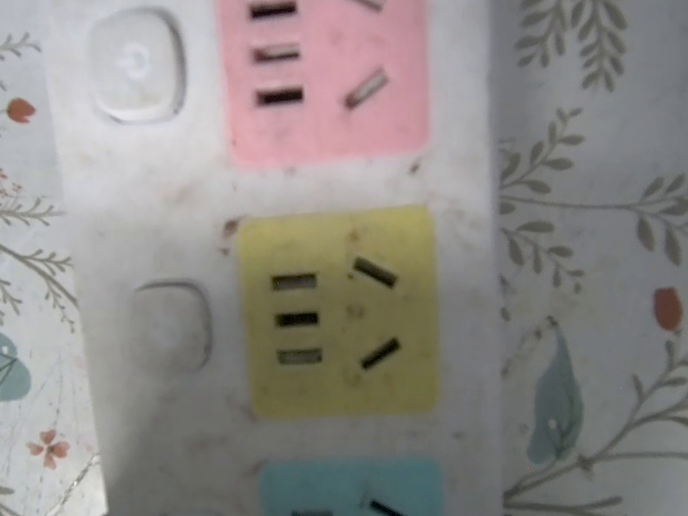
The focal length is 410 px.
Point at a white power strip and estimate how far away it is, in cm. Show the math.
Position in the image: (270, 81)
Edges: (82, 317), (498, 305)
Apparent size = sqrt((498 - 82)^2 + (317 - 305)^2) = 416 px
True size: about 7.5 cm
Distance = focal length * true size / apparent size = 410 * 7.5 / 416 = 7.4 cm
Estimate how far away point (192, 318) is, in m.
0.07
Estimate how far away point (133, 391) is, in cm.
7.8
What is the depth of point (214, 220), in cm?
7.2
